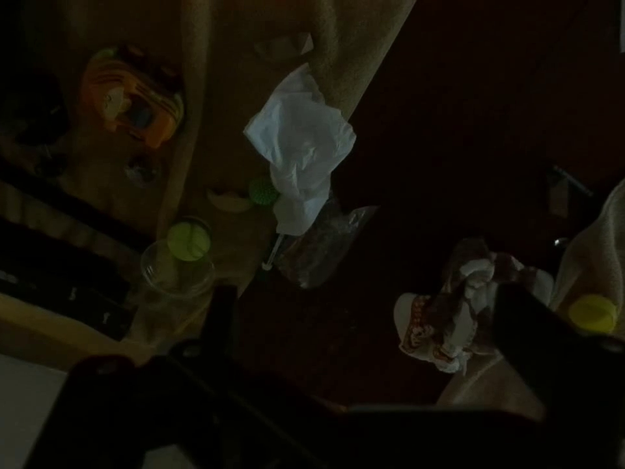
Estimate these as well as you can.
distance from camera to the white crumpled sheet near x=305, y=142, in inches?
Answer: 22.4
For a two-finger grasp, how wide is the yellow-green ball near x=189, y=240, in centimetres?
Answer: 6.0
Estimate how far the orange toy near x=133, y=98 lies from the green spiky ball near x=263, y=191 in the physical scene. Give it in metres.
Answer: 0.196
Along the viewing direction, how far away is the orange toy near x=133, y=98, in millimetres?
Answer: 543
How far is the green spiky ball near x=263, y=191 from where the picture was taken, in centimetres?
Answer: 63.1
